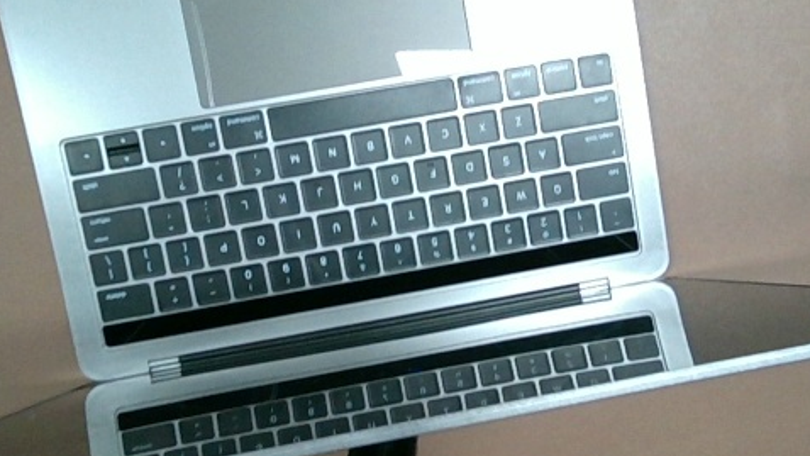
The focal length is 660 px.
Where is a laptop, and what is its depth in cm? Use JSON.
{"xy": [341, 138], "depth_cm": 32.3}
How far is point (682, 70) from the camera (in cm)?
33.7
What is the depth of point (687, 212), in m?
0.343
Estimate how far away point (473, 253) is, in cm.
33.2
